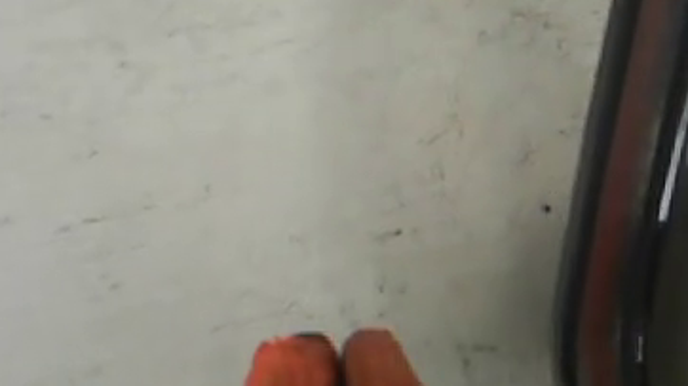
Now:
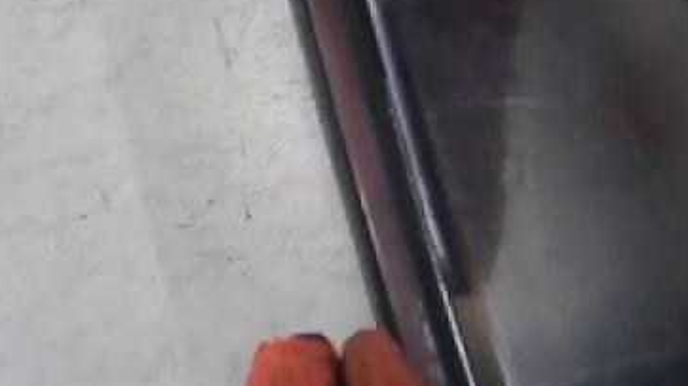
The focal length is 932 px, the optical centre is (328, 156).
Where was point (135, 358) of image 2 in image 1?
[420, 117]
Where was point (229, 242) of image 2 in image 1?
[550, 4]
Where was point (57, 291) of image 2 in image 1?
[348, 21]
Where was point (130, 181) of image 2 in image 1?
out of view
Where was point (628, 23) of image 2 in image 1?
out of view
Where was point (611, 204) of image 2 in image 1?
out of view
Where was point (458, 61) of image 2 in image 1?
out of view
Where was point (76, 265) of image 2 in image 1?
out of view
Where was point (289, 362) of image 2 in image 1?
on the gripper
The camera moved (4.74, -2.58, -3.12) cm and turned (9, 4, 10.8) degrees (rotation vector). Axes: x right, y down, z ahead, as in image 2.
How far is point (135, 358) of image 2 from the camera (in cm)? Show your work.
In image 1: (420, 117)
Lens distortion: small
Corrected for the turn = (420, 117) rotated by (-9, -4, -10.8) degrees = (360, 252)
Shift in x = 360 - 135 = 225 px
Pixels from centre = 360 - 328 = 32 px
Depth = (focal length · move right - pixels from centre · move ahead) / shift = (932 · 4.74 - 32 · (-3.12)) / 225 = (4417.68 - (-99.84)) / 225 = 4517.52 / 225 = 20.1 cm
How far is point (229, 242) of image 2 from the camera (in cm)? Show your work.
In image 1: (550, 4)
Lens distortion: small
Corrected for the turn = (550, 4) rotated by (-9, -4, -10.8) degrees = (462, 120)
Shift in x = 462 - 229 = 233 px
Pixels from centre = 462 - 328 = 134 px
Depth = (focal length · move right - pixels from centre · move ahead) / shift = (932 · 4.74 - 134 · (-3.12)) / 233 = (4417.68 - (-418.08)) / 233 = 4835.76 / 233 = 20.8 cm
